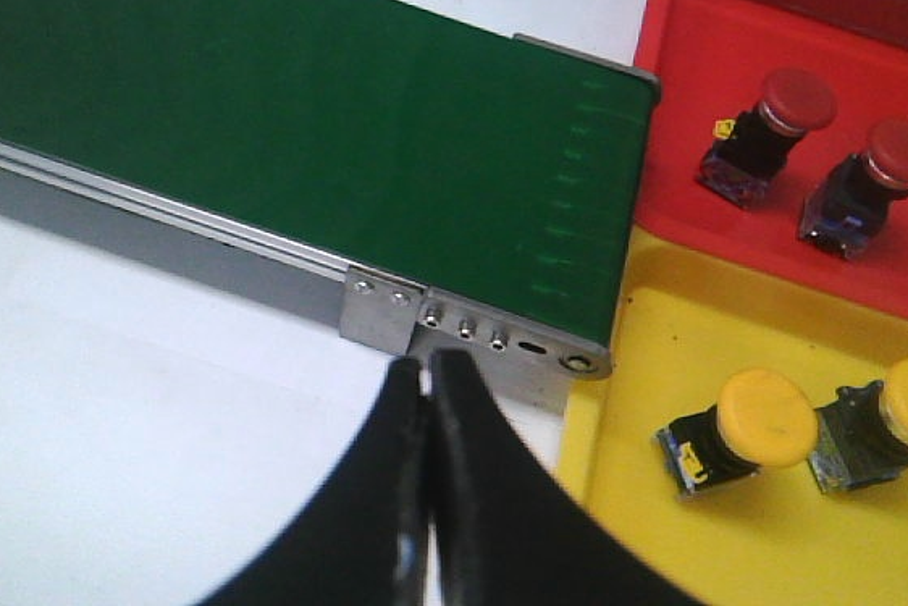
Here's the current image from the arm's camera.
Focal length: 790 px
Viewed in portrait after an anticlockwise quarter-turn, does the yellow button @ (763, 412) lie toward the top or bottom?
Top.
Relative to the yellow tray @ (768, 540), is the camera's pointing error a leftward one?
Yes.
